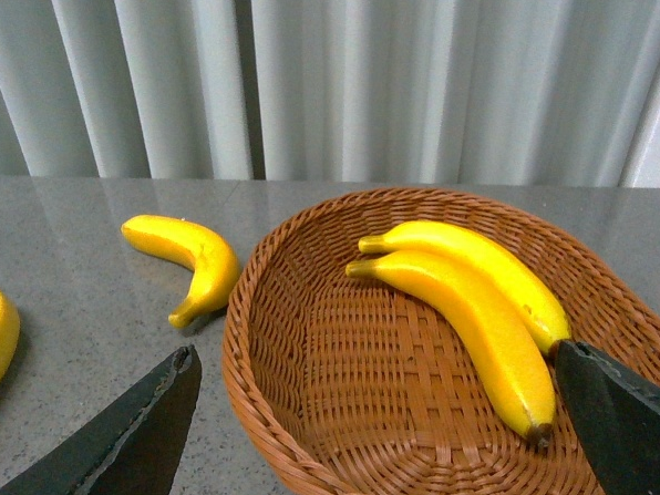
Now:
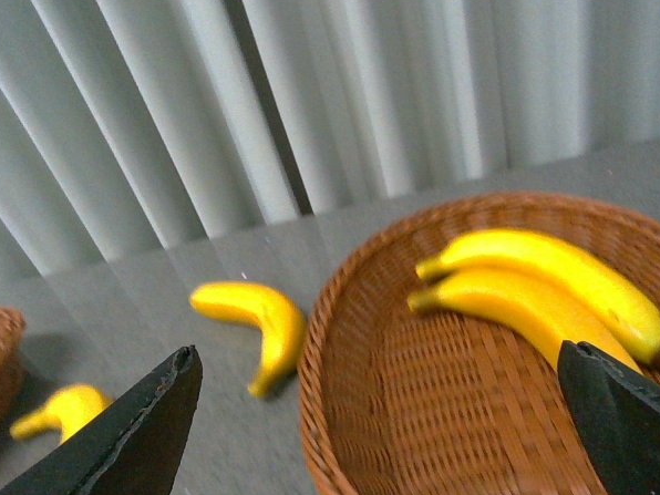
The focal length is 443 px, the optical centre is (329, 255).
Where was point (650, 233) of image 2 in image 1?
[570, 248]
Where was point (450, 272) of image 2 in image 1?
[389, 251]
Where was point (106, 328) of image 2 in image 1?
[19, 239]
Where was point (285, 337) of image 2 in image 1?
[217, 276]
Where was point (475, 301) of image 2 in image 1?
[409, 279]
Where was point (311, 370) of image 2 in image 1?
[243, 303]
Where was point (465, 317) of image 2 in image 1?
[396, 292]
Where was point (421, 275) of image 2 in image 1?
[362, 247]
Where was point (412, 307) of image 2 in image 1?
[348, 274]
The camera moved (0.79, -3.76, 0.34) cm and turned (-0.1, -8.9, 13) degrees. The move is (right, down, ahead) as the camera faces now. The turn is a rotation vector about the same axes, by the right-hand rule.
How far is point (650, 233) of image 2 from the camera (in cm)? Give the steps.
Same point in image 1: (570, 248)
Lens distortion: small
Without the rotation = (570, 248) rotated by (0.1, 8.9, -13) degrees = (659, 178)
Shift in y = 178 - 233 = -55 px
Pixels from centre = 178 - 255 = -77 px
Depth = (focal length × move down - pixels from centre × move ahead) / shift = (443 × (-3.76) - (-77) × 0.34) / (-55) = (-1665.68 - (-26.18)) / (-55) = -1639.5 / (-55) = 29.8 cm
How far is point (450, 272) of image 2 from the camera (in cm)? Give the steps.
Same point in image 1: (389, 251)
Lens distortion: small
Without the rotation = (389, 251) rotated by (0.1, 8.9, -13) degrees = (458, 228)
Shift in y = 228 - 272 = -44 px
Pixels from centre = 228 - 255 = -27 px
Depth = (focal length × move down - pixels from centre × move ahead) / shift = (443 × (-3.76) - (-27) × 0.34) / (-44) = (-1665.68 - (-9.18)) / (-44) = -1656.5 / (-44) = 37.6 cm
